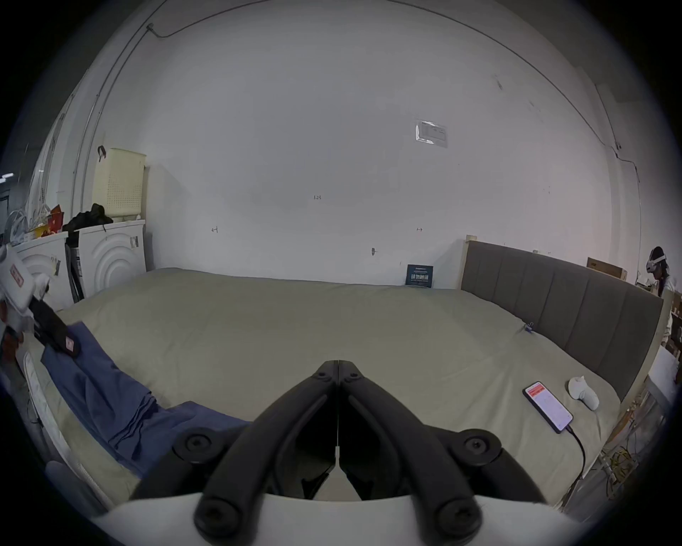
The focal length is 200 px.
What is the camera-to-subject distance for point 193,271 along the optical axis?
3.541ft

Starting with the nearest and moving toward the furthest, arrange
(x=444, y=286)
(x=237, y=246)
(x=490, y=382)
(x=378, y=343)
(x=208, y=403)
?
1. (x=208, y=403)
2. (x=490, y=382)
3. (x=378, y=343)
4. (x=237, y=246)
5. (x=444, y=286)

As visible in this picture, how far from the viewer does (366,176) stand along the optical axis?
1045mm

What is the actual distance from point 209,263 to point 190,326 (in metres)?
0.77

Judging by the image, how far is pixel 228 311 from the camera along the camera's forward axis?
2.081ft

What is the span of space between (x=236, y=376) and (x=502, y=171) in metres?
1.81

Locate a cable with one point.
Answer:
(581, 446)

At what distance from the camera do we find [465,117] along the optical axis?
93.9cm

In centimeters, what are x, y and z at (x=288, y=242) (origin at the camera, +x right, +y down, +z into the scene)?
(-29.6, -17.8, 111.4)

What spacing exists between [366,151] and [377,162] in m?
0.09

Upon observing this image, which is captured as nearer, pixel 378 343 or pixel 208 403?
pixel 208 403

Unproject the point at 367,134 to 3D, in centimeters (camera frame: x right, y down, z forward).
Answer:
(15.3, -80.2, 98.4)

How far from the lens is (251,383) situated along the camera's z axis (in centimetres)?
34.2

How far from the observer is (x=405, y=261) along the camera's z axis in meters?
1.16

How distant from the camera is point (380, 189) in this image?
1.06m

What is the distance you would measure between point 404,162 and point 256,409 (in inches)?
49.86

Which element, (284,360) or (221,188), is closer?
(284,360)

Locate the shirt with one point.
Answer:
[112, 400]

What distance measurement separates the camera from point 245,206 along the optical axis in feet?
3.46

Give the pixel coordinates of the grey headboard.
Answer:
(561, 306)
